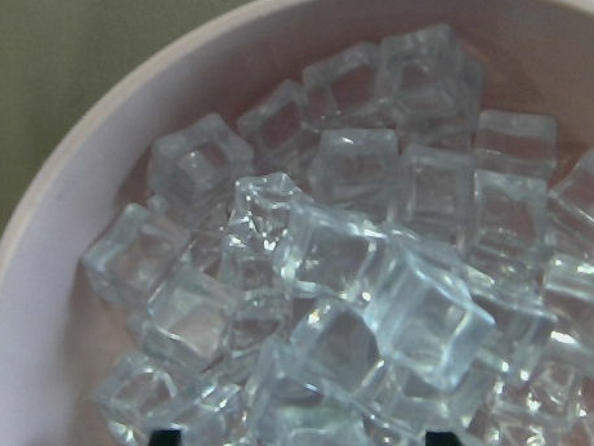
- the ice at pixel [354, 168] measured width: 26 millimeters
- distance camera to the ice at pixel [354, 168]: 174 millimeters
